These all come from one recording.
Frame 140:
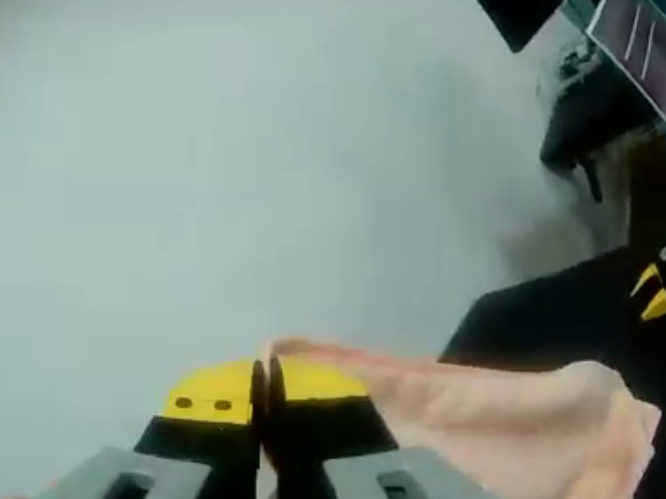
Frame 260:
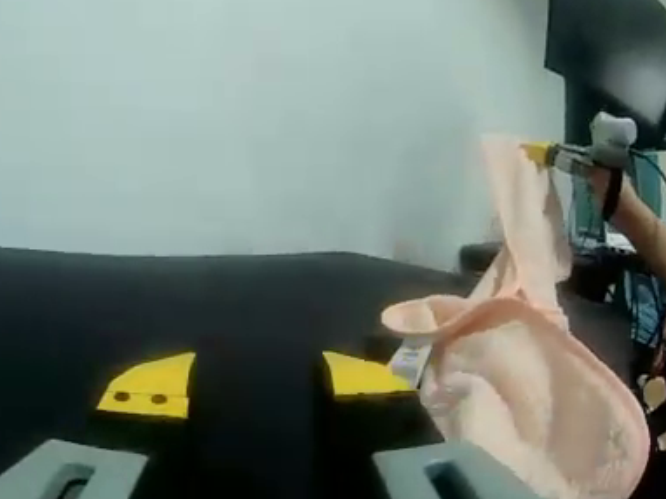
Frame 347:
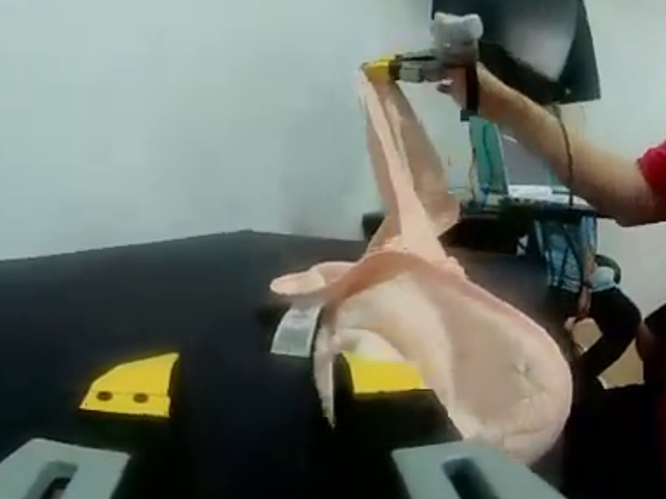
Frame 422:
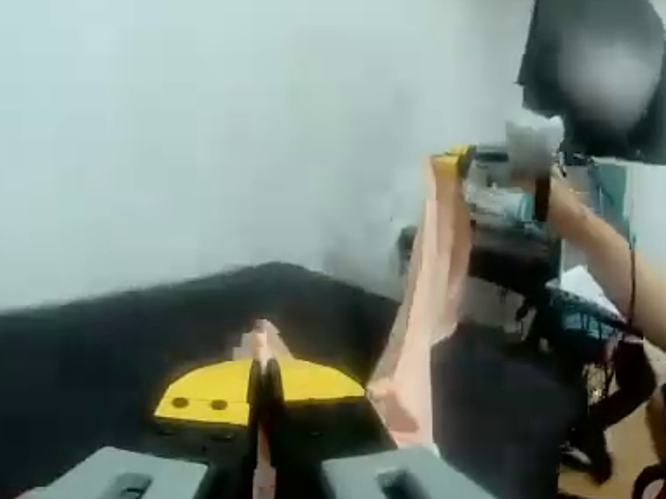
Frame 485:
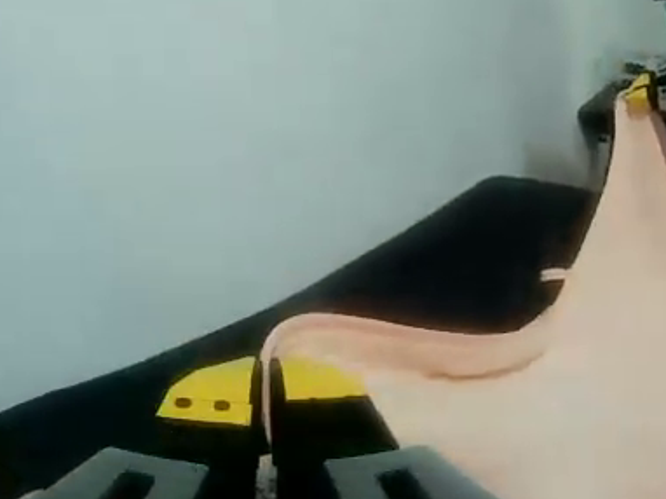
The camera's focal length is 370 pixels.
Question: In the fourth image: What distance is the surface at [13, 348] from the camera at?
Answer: 34 cm

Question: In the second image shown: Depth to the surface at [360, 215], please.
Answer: 99 cm

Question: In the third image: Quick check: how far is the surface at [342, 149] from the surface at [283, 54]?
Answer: 43 cm

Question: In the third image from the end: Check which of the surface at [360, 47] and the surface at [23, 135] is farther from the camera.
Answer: the surface at [360, 47]

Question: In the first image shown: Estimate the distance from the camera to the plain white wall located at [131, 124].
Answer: 65 cm

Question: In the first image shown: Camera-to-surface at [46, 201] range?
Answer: 54 cm

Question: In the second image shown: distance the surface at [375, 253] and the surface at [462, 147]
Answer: 61 cm

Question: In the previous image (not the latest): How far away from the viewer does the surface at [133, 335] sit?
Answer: 46 cm

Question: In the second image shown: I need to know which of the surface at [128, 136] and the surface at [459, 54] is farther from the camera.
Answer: the surface at [459, 54]

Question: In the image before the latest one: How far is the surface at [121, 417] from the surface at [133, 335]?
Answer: 17 cm

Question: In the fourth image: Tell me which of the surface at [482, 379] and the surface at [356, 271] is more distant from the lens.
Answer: the surface at [356, 271]

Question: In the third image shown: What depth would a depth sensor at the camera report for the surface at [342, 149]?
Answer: 130 cm

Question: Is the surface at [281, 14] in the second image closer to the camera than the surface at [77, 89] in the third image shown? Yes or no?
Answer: no

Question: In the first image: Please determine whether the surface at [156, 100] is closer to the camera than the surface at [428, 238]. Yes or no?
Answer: yes

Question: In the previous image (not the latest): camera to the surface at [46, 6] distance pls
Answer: 31 cm

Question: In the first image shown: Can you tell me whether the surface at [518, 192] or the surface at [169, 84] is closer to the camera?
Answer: the surface at [169, 84]

